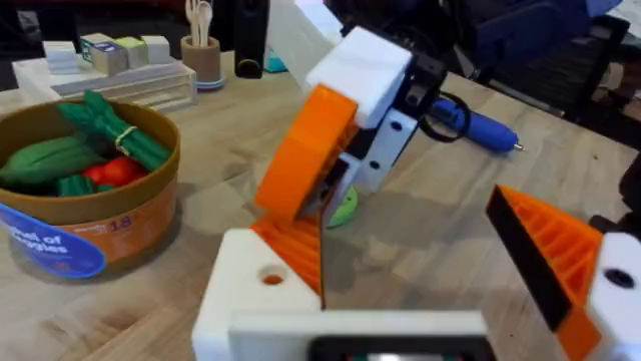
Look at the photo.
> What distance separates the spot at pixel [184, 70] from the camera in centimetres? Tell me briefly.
It's 52.2 cm away.
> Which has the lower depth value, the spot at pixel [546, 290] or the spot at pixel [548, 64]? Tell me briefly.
The spot at pixel [546, 290] is the nearer one.
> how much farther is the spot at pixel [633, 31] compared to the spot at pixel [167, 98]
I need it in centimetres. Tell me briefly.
The gap is 87.3 cm.
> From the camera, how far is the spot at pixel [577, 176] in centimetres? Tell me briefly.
The depth is 62.4 cm.
